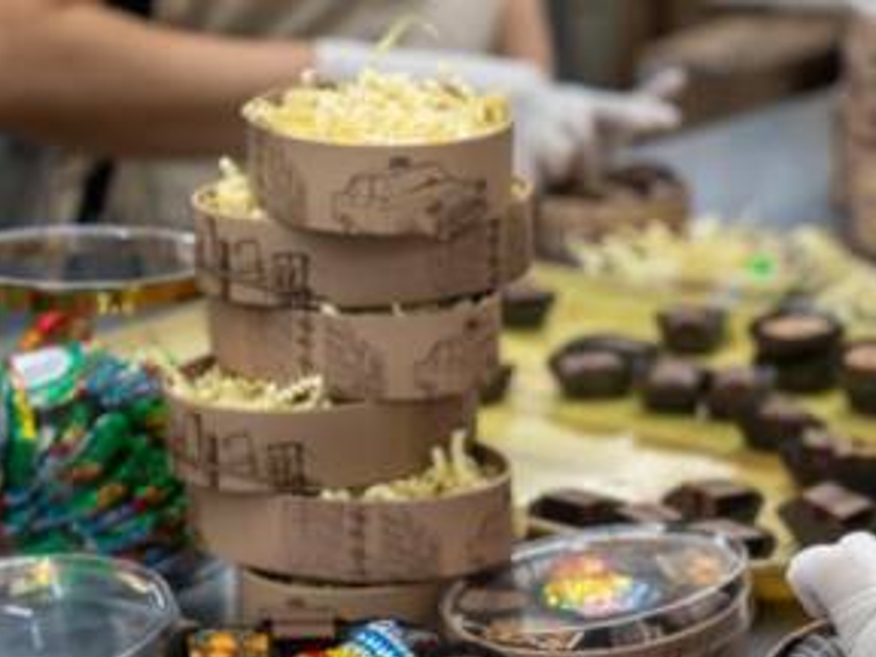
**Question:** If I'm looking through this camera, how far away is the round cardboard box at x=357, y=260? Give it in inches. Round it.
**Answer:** 44

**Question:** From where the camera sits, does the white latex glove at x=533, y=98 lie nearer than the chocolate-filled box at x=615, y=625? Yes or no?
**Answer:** No

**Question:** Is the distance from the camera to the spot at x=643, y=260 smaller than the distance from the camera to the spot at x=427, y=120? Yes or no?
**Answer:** No

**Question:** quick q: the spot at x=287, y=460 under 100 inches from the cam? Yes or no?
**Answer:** Yes

